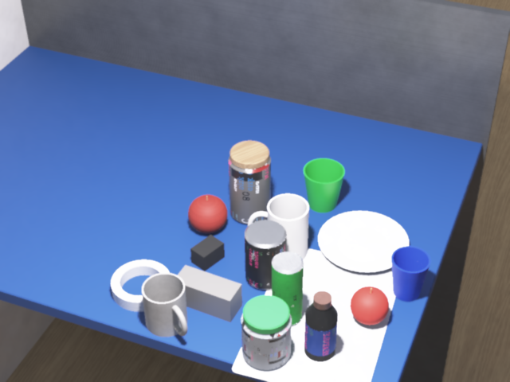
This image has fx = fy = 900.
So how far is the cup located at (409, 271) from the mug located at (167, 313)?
The actual distance between the cup located at (409, 271) and the mug located at (167, 313) is close to 1.4 ft.
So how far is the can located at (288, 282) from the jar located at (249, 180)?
The actual distance between the can located at (288, 282) and the jar located at (249, 180) is close to 0.9 ft.
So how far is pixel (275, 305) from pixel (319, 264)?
The actual distance between pixel (275, 305) and pixel (319, 264) is close to 0.8 ft.
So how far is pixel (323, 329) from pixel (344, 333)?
The actual distance between pixel (323, 329) and pixel (344, 333) is close to 0.4 ft.
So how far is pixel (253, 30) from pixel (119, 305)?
The actual distance between pixel (253, 30) and pixel (119, 305) is close to 2.4 ft.
